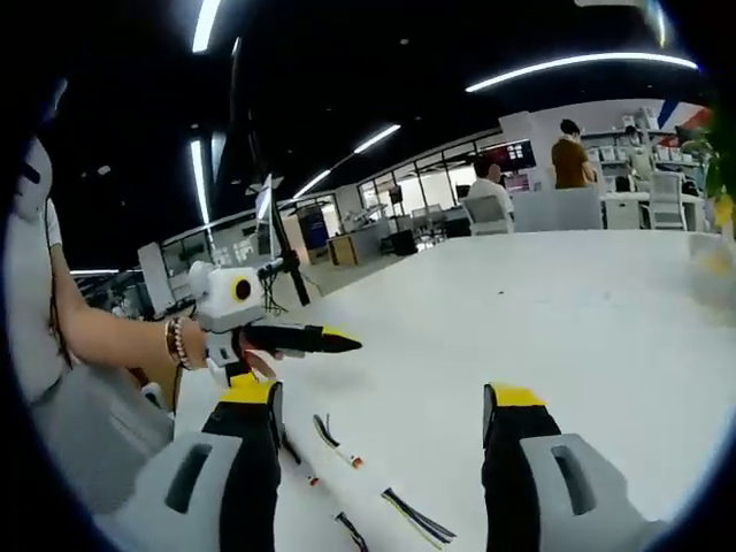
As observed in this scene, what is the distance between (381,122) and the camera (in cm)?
388.1

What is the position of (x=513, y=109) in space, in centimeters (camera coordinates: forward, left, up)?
(369.7, -298.0, 370.6)

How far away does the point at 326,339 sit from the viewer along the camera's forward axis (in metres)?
0.235

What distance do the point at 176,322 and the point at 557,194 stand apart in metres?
1.308

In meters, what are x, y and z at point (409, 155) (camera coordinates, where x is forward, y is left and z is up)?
(5.114, -0.780, 2.892)

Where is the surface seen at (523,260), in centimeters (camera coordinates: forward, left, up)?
(55.8, -38.8, 5.2)

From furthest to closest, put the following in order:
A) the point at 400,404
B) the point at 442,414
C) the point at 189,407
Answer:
1. the point at 189,407
2. the point at 400,404
3. the point at 442,414

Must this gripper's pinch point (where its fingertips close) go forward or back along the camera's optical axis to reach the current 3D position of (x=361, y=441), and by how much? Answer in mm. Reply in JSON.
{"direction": "forward", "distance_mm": 69}

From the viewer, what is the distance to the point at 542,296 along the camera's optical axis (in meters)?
0.356

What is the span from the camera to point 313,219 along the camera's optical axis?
205.13 inches

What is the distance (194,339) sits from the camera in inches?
8.53

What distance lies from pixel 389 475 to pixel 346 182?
5.716m

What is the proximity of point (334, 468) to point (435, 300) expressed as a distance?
0.377 meters

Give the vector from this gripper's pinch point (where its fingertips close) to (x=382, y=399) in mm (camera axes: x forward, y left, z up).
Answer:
(123, 5, -79)

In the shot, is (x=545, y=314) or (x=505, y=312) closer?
(x=545, y=314)

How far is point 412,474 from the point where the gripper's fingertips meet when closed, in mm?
104

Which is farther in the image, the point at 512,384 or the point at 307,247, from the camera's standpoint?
the point at 307,247

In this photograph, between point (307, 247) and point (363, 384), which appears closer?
point (363, 384)

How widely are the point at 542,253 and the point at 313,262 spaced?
16.830ft

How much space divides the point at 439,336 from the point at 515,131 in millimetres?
5681

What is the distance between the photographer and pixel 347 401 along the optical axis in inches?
10.26

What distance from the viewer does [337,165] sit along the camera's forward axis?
484.9cm

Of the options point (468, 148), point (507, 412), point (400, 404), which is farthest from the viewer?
point (468, 148)

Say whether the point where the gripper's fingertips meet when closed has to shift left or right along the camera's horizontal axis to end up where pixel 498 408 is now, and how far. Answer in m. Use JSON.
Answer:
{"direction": "right", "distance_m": 0.038}

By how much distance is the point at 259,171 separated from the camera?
2.383 ft

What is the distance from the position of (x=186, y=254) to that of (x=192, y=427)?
5651mm

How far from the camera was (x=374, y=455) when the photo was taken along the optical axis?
6.93 inches
